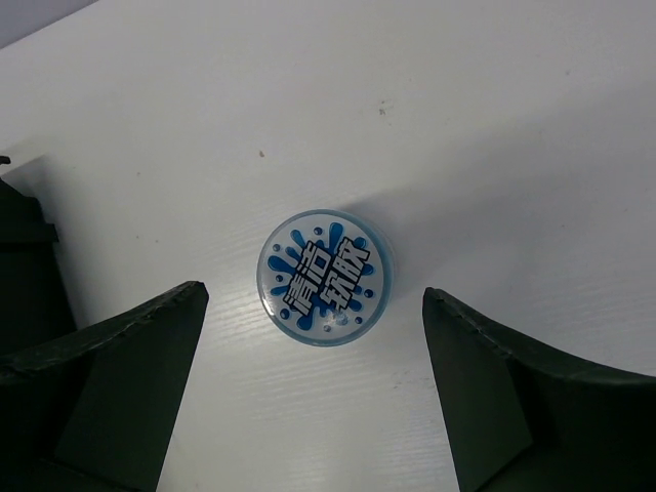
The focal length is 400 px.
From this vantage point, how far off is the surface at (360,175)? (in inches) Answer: 9.8
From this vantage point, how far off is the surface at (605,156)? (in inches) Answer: 8.7
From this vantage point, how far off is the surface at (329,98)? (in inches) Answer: 9.9
